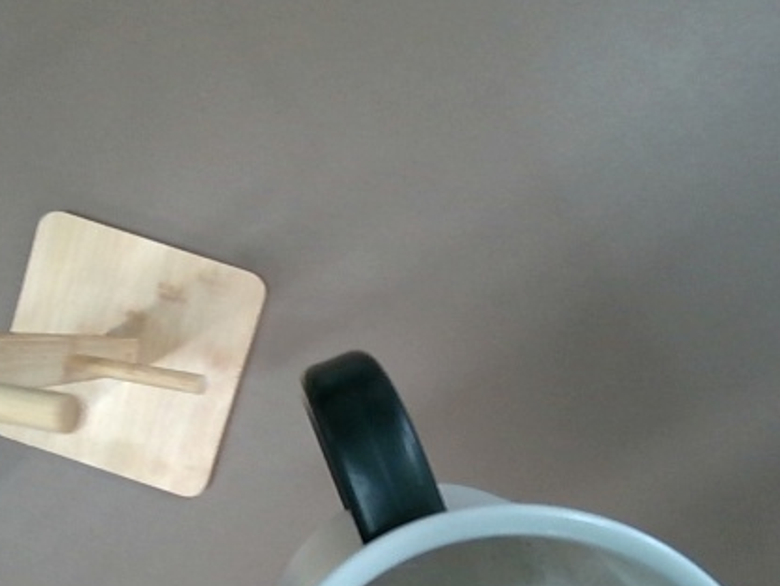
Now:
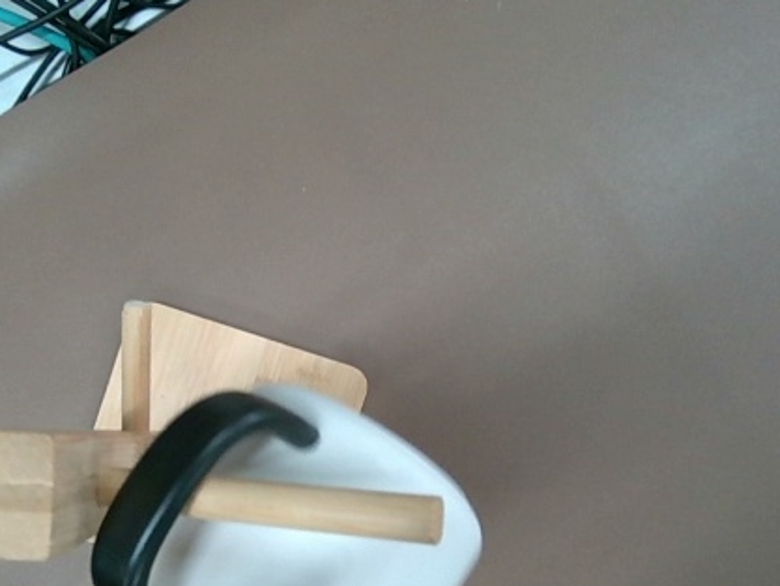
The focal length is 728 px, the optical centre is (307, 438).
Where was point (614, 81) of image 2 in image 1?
out of view
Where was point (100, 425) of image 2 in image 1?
[16, 331]
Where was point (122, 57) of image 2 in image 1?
out of view
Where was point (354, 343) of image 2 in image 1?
[254, 250]
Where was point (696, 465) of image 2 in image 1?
[586, 367]
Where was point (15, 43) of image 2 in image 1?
out of view
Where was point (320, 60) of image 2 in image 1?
out of view
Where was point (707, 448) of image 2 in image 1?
[598, 351]
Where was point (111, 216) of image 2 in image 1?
[18, 126]
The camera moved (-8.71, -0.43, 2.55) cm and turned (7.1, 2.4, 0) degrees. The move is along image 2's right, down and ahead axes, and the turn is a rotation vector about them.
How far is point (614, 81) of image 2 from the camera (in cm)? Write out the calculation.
In image 1: out of view, so can't triangulate
Depth ≈ 47.4 cm
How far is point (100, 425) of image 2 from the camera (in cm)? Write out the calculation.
In image 1: (16, 331)
Lens distortion: small
Corrected for the turn = (16, 331) rotated by (-7.1, -2.4, 0) degrees = (-17, 421)
Parallax in x = -17 - 100 = -117 px
Pixels from centre = -17 - 307 = -324 px
Depth = (focal length · move right - pixels from centre · move ahead) / parallax = (728 · (-8.71) - (-324) · 2.55) / (-117) = (-6340.88 - (-826.2)) / (-117) = -5514.68 / (-117) = 47.1 cm
